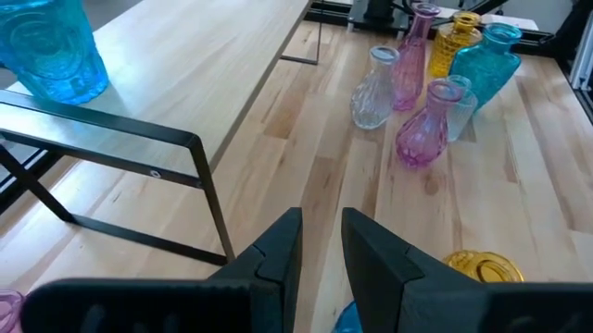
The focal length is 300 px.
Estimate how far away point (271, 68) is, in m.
0.292
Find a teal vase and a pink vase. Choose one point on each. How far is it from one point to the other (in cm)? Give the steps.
Teal vase: at (485, 61), depth ≈ 40.7 cm
Pink vase: at (421, 138), depth ≈ 36.3 cm
Offset in the image plane ≈ 15.3 cm
Depth offset = 40.7 − 36.3 = 4.4 cm
Straight-line distance = √(offset in the image plane² + depth offset²) = √(15.3² + 4.4²) = 15.9 cm
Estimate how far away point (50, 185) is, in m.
0.360
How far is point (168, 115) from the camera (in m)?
0.232
